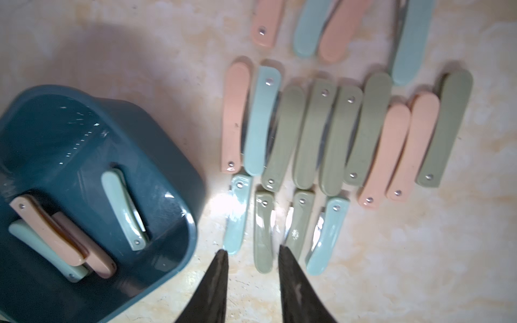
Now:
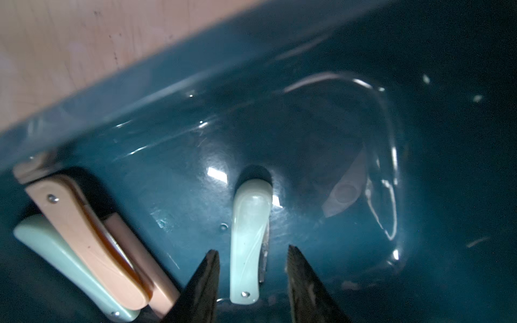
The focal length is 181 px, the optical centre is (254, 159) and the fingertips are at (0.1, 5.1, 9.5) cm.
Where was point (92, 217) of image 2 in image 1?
[43, 213]
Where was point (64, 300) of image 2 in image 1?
[41, 271]
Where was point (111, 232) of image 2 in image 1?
[57, 221]
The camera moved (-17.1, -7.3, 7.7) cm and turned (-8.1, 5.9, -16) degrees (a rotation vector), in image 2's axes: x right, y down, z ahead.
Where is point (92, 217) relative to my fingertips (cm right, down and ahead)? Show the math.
Same point in image 1: (43, 213)
Lens distortion: small
Without the rotation = (43, 213) rotated by (8.1, -5.9, 16) degrees = (-9, 122)
Parallax in x = -9 - 92 = -101 px
Pixels from centre = -9 - 254 = -263 px
Depth = (focal length × move right - pixels from centre × move ahead) / parallax = (181 × (-17.1) - (-263) × 7.7) / (-101) = (-3095.1 - (-2025.1)) / (-101) = -1070 / (-101) = 10.6 cm
Right of the camera ≈ -9.5 cm
Down from the camera ≈ 3.2 cm
From the fingertips = (right, down, depth) - fingertips = (-9.5, 3.2, 10.6) - (0.1, 5.1, 9.5) = (-9.6, -1.9, 1.1) cm
Would closing now pinch that exact spot? no
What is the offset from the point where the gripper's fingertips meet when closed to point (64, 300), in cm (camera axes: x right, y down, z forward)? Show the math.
Same point in image 1: (41, 271)
Lens distortion: small
Without the rotation = (41, 271) rotated by (8.1, -5.9, 16) degrees = (-18, 183)
Parallax in y = 183 - 300 = -117 px
Pixels from centre = 183 - 159 = 24 px
Depth = (focal length × move down - pixels from centre × move ahead) / parallax = (181 × (-7.3) - 24 × 7.7) / (-117) = (-1321.3 - 184.8) / (-117) = -1506.1 / (-117) = 12.9 cm
Right of the camera ≈ -13.6 cm
Down from the camera ≈ 9.5 cm
From the fingertips = (right, down, depth) - fingertips = (-13.6, 9.5, 12.9) - (0.1, 5.1, 9.5) = (-13.7, 4.4, 3.4) cm
Would closing now pinch that exact spot? no
